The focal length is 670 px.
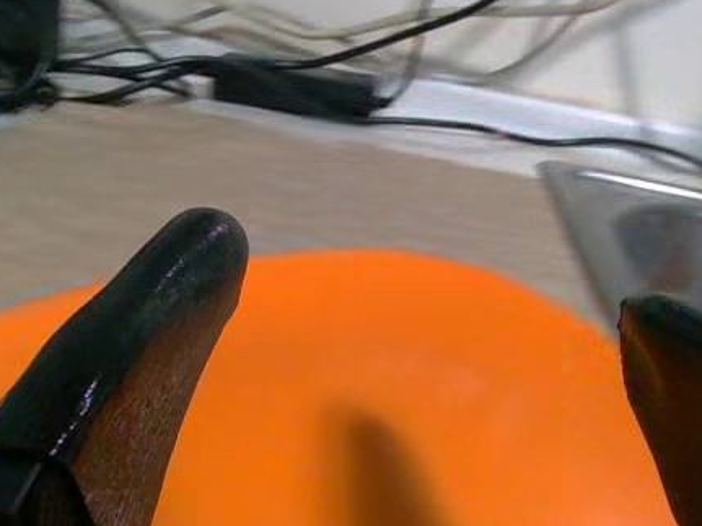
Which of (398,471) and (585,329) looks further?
(585,329)

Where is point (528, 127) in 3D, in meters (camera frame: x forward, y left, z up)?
(0.548, -0.148, 0.114)

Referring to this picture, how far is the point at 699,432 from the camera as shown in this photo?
81mm

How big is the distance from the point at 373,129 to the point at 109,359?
466mm

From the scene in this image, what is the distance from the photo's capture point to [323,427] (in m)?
0.150

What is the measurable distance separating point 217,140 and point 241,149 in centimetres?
2.1

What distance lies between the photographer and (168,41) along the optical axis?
0.563 meters

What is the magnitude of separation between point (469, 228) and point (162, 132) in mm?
207

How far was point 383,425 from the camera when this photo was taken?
0.154 meters

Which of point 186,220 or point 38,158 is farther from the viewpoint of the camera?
point 38,158

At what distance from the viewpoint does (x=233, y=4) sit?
55.3cm

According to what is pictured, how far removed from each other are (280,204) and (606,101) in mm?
347

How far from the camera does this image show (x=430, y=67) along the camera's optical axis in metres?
0.559

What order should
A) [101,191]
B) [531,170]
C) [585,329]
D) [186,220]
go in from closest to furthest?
[186,220]
[585,329]
[101,191]
[531,170]

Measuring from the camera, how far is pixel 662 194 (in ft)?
1.548

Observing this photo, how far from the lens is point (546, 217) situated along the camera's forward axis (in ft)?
1.275

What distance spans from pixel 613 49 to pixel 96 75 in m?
0.403

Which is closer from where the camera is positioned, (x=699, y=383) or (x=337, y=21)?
(x=699, y=383)

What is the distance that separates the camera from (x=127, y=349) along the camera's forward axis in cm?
6.8

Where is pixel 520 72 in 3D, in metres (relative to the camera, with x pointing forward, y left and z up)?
(0.549, -0.142, 0.161)

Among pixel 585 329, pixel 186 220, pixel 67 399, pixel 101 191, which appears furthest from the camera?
pixel 101 191

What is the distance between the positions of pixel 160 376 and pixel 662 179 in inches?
20.31

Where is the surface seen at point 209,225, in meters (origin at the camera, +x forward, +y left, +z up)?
(0.095, 0.021, 0.005)
